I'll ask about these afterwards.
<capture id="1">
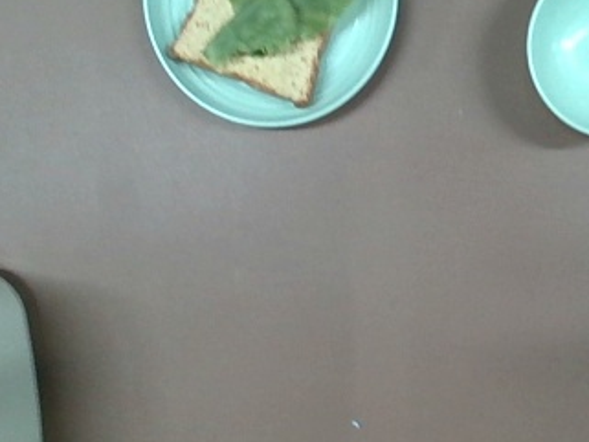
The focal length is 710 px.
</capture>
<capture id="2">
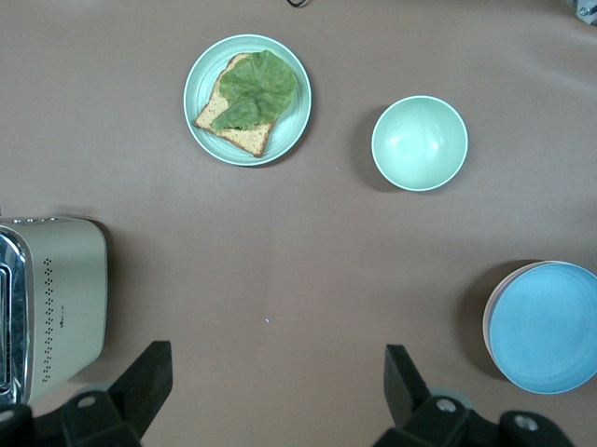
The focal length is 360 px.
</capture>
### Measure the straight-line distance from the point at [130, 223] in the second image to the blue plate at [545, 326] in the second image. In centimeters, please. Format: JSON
{"value_cm": 68.4}

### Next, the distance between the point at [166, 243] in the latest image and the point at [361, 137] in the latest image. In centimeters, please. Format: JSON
{"value_cm": 36.3}

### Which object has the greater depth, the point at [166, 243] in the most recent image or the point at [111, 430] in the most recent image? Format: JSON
{"value": "point at [166, 243] in the most recent image"}

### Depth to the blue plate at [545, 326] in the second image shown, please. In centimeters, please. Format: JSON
{"value_cm": 55.3}

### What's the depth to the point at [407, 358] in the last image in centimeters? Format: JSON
{"value_cm": 13.6}

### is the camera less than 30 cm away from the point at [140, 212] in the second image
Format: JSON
{"value": false}

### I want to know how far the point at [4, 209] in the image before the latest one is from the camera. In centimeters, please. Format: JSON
{"value_cm": 63.5}

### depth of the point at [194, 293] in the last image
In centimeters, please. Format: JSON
{"value_cm": 60.4}

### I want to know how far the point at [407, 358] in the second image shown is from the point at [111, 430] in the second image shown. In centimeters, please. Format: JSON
{"value_cm": 9.9}

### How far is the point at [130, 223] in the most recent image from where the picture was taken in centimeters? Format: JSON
{"value_cm": 60.3}

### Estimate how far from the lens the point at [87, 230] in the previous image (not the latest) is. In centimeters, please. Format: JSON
{"value_cm": 62.4}

